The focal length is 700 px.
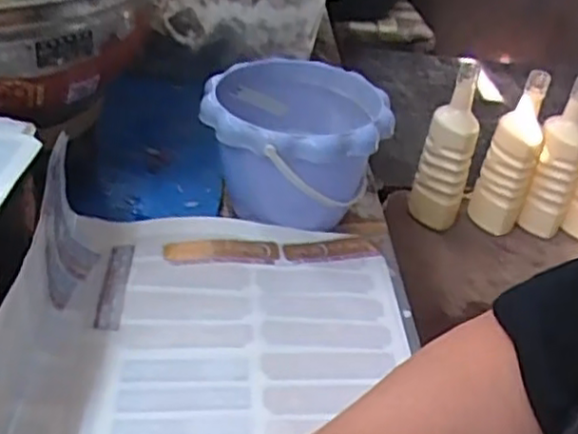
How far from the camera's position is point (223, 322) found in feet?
1.669

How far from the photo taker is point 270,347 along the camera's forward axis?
492 mm

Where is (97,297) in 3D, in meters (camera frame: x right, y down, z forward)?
(-0.137, 0.058, 0.508)

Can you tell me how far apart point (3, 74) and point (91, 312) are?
0.169 meters

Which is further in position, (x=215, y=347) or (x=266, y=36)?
(x=266, y=36)

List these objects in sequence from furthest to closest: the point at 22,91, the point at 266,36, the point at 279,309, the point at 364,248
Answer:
the point at 266,36, the point at 364,248, the point at 279,309, the point at 22,91

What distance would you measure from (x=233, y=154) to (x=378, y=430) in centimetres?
31.0

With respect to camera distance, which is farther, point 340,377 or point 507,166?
point 507,166

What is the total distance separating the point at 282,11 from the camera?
0.743 m

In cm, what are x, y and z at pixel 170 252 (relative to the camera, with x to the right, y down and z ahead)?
(-9.1, 2.7, 54.3)

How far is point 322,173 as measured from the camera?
53.0cm

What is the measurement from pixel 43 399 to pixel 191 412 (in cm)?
9.1

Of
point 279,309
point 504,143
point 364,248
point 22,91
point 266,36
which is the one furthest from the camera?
point 504,143

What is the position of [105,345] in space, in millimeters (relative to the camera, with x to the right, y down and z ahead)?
(-124, 87, 479)

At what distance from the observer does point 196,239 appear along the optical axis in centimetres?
55.5

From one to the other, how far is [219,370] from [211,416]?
0.038m

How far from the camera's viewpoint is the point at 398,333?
0.515m

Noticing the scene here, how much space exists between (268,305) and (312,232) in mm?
92

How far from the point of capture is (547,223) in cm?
113.7

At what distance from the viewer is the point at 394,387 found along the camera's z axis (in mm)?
305

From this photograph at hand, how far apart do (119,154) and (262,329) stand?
0.250 m

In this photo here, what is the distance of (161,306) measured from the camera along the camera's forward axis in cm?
51.1

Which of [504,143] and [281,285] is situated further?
[504,143]
